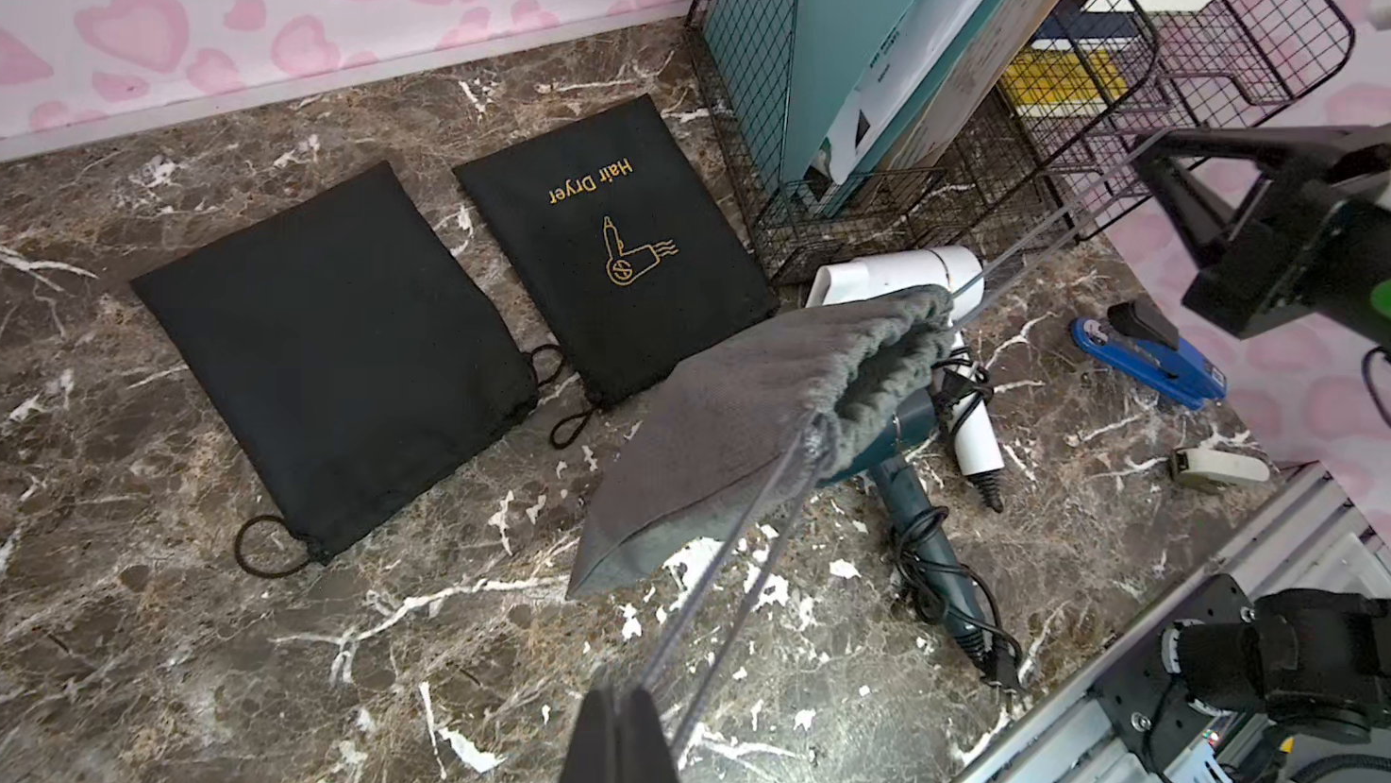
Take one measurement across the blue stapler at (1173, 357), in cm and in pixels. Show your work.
Real size ≈ 14.4 cm
Endpoints: (1104, 319), (1227, 387)
Size in the image = √((1227 − 1104)² + (387 − 319)²) = 141 px
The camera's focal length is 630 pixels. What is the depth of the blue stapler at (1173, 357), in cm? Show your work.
Distance = focal length × real size ÷ size in the image = 630 × 14.4 ÷ 141 = 64.3 cm
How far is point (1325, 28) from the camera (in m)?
0.576
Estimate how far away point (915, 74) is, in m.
0.470
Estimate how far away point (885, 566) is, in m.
0.528
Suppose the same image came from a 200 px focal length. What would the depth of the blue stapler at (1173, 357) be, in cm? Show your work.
Distance = focal length × real size ÷ size in the image = 200 × 14.4 ÷ 141 = 20.4 cm
